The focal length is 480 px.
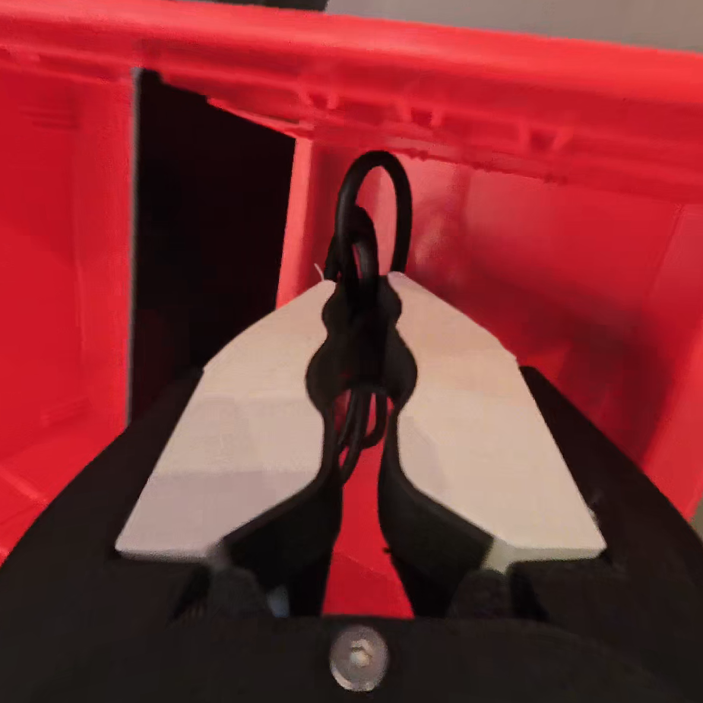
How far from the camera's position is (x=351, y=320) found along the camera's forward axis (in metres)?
0.14

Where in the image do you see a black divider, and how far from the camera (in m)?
[206,224], 0.146 m

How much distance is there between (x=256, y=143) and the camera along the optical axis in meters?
0.15

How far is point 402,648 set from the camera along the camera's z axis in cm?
5.1

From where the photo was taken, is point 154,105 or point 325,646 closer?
point 325,646

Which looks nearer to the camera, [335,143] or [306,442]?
[306,442]

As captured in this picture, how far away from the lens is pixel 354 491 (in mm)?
224

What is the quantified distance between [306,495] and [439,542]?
0.02m

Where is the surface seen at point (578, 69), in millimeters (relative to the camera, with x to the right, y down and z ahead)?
(29, -36, 58)

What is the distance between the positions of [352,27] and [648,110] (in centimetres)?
4.3

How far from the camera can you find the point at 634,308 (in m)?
0.15

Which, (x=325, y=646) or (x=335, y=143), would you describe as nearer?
(x=325, y=646)

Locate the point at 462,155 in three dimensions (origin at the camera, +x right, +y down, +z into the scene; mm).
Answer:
(32, -57, 134)

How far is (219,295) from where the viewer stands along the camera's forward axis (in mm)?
163

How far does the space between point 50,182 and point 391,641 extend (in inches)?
10.16

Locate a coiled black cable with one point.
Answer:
(370,224)

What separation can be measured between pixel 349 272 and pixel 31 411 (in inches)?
8.89

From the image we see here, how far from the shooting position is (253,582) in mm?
60

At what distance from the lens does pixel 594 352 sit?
16.1 centimetres
